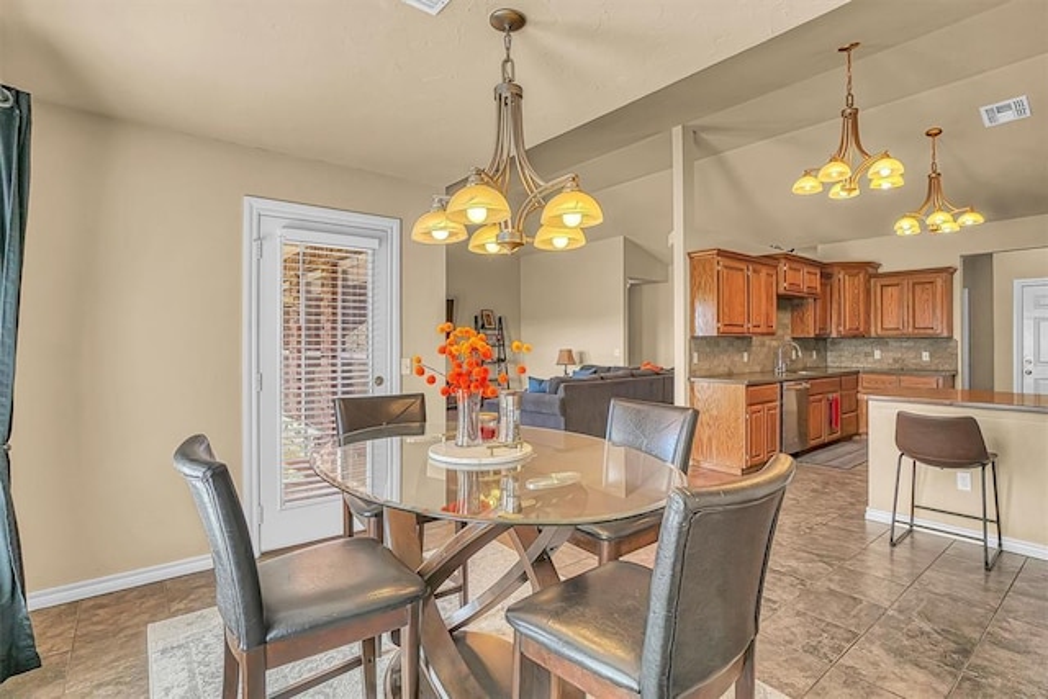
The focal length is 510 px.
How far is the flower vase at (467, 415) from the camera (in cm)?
213.1
